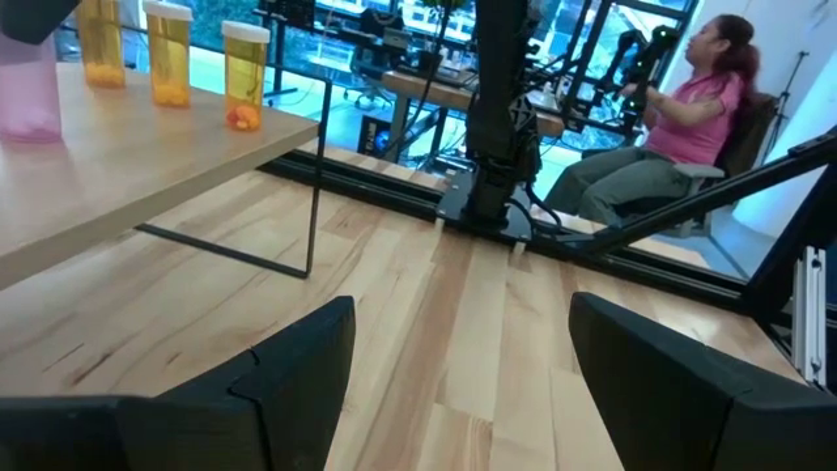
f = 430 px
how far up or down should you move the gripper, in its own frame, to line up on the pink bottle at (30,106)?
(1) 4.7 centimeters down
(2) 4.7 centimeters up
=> (2)
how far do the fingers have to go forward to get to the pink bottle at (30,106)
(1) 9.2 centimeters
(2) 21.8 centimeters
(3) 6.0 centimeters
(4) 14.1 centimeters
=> (1)
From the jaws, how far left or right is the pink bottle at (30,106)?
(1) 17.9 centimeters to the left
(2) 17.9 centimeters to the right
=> (1)
